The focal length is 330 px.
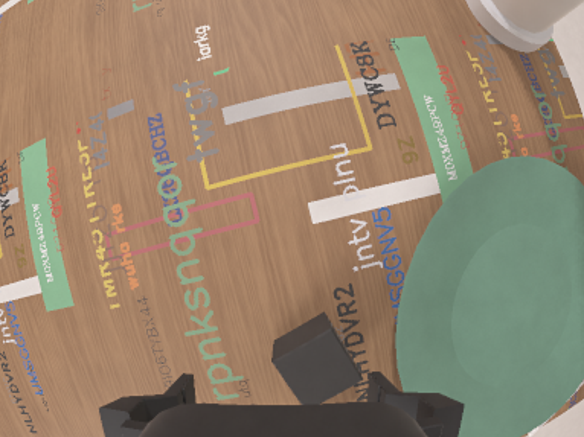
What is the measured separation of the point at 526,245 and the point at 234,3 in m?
0.281

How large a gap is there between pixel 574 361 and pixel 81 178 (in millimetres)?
421

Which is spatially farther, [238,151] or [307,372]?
[238,151]

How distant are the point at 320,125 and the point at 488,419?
0.250 metres

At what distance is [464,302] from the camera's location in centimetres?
20.1

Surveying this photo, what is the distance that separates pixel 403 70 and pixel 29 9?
350mm

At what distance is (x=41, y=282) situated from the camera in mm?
199

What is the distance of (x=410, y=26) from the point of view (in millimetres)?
211

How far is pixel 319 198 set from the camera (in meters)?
0.205

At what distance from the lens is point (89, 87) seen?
0.673ft

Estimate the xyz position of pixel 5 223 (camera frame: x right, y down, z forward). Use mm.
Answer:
(-235, 0, 200)

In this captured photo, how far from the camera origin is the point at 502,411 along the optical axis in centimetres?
19.1

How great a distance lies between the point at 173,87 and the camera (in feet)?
0.676

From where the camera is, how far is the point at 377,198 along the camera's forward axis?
20.6cm

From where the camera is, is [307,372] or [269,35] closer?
[307,372]

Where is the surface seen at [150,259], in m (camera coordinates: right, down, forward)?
(-0.093, 0.026, 0.202)
